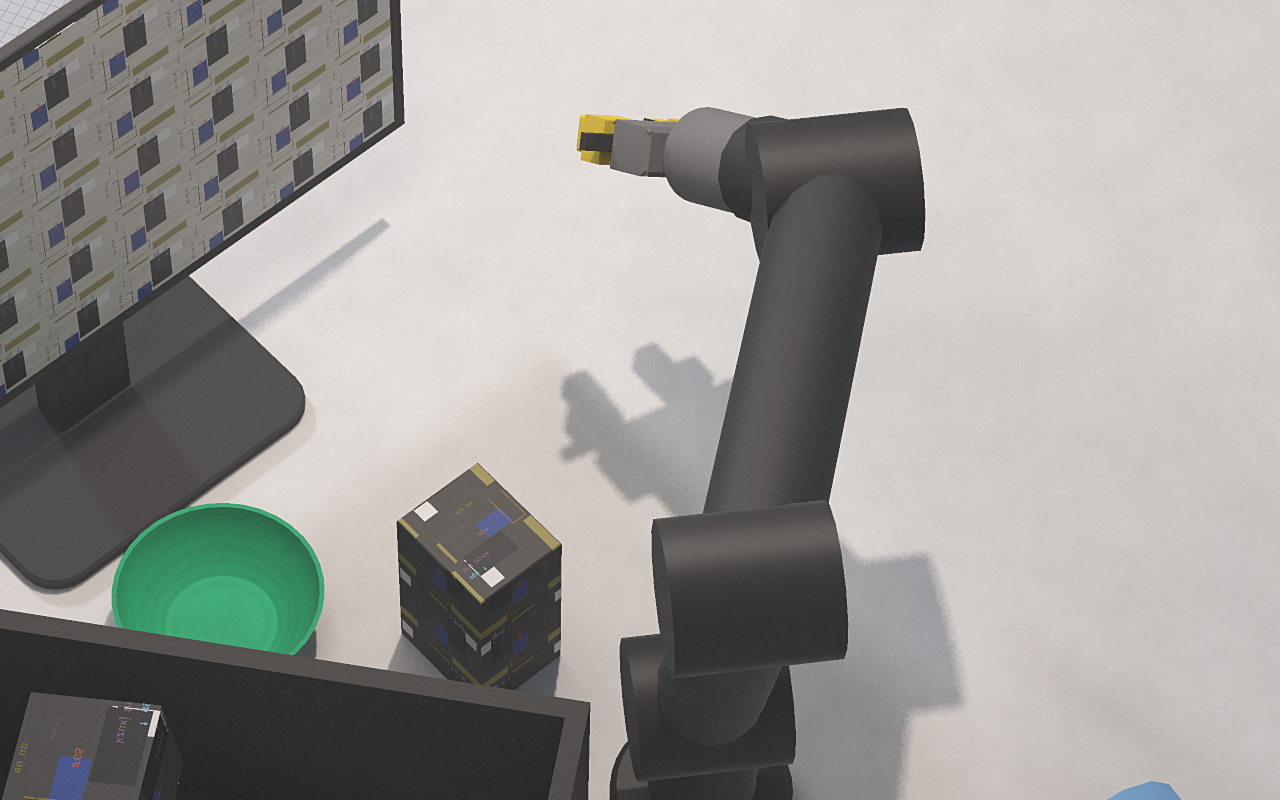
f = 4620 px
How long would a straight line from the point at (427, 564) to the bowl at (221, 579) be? 0.6 ft.
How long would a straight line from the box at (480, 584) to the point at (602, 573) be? 0.6 ft.
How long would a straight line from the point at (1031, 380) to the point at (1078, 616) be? 0.6 ft.
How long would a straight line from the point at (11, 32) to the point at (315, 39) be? 4.0 ft.
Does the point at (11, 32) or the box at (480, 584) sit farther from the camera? The point at (11, 32).
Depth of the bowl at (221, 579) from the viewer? 9.4 ft.
